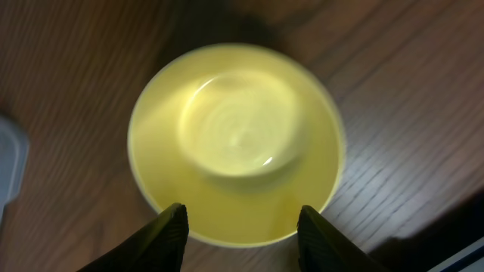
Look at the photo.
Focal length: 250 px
Q: What is the remaining forward travel for the fingers to reach the yellow bowl at (243,206)? (in cm)
A: roughly 6.6 cm
Q: How far to the side of the end effector does the yellow bowl at (243,206) lie? (in cm)
A: 0.2 cm to the right
